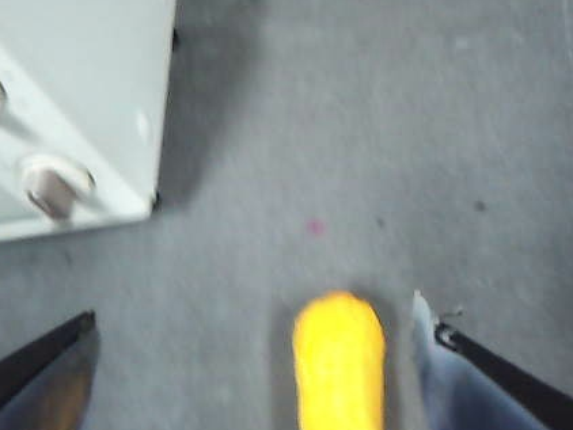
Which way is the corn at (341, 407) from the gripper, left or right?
Right

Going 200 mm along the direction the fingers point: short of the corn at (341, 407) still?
No

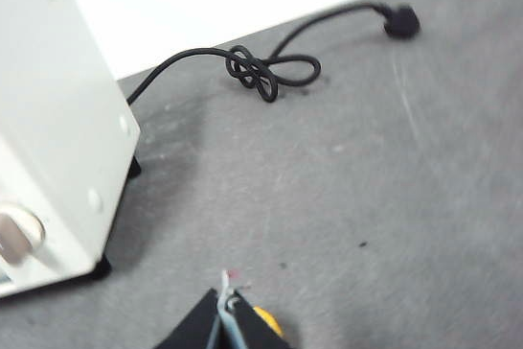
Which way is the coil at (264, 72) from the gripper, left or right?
Right

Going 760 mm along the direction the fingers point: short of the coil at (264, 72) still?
No

